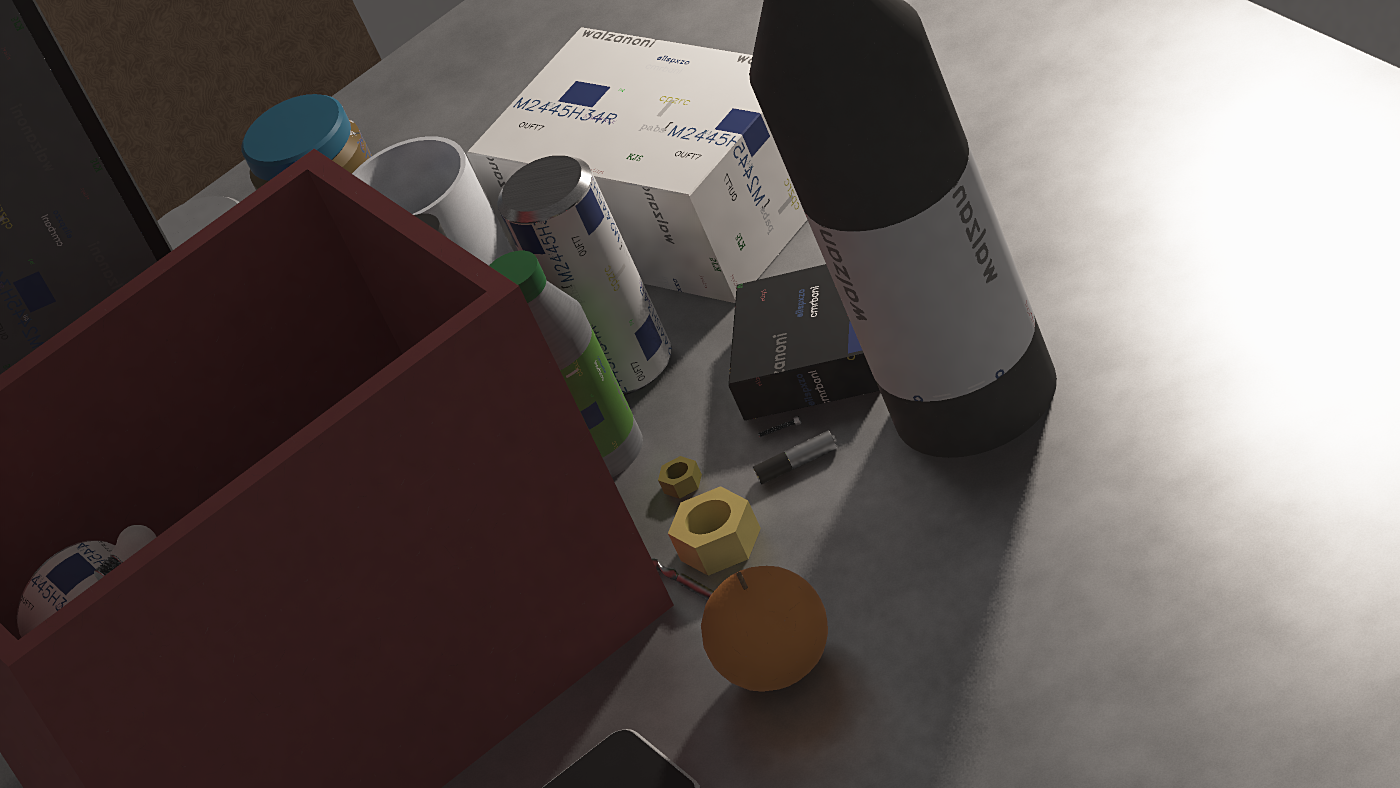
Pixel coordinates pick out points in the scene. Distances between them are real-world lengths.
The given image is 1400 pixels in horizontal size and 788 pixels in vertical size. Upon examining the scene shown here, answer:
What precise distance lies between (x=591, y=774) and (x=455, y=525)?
13.9 cm

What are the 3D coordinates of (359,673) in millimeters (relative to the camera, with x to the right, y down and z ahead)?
(-165, 135, 1979)

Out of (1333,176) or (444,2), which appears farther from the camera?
(444,2)

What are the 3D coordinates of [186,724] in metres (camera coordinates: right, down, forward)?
(-0.242, 0.156, 1.931)

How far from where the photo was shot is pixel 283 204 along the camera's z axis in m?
2.081

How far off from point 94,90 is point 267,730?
2.180 m

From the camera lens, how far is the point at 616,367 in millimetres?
2202

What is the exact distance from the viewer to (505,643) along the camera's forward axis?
2025 millimetres

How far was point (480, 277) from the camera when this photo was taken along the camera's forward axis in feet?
6.432

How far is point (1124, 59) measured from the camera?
7.518 feet

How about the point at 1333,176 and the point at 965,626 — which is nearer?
the point at 965,626

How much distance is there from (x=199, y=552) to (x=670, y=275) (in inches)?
17.64

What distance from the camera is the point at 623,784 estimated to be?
6.500ft

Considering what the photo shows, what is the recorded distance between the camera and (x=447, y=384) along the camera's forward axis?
1.943 metres

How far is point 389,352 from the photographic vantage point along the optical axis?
2.155 meters

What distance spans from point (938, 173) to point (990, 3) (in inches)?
16.19

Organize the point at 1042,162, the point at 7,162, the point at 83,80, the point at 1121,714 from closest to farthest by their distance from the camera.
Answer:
1. the point at 1121,714
2. the point at 7,162
3. the point at 1042,162
4. the point at 83,80
